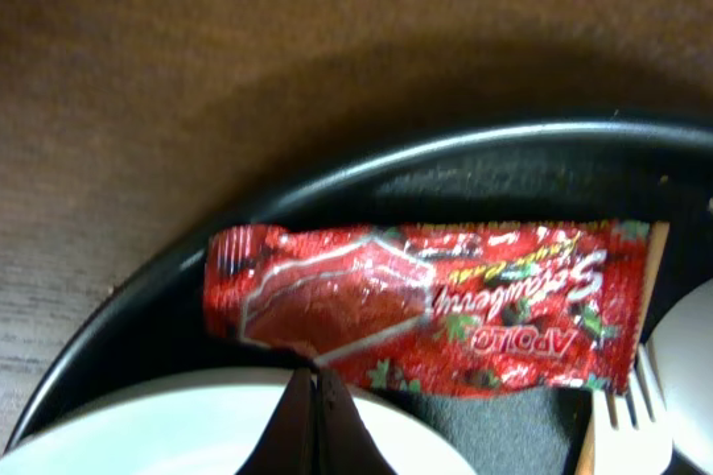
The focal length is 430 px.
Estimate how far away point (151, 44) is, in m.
0.119
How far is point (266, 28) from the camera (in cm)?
11.9
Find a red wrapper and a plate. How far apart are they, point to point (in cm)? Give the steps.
Red wrapper: at (458, 309), depth: about 13.0 cm
Plate: at (180, 424), depth: about 12.1 cm
Difference across the image: about 8.8 cm
Depth difference = 13.0 - 12.1 = 0.9 cm
Distance = sqrt(difference across the image^2 + depth difference^2) = sqrt(8.8^2 + 0.9^2) = 8.8 cm
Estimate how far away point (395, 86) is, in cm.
12.5
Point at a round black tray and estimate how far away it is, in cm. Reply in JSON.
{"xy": [576, 169], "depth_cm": 12.8}
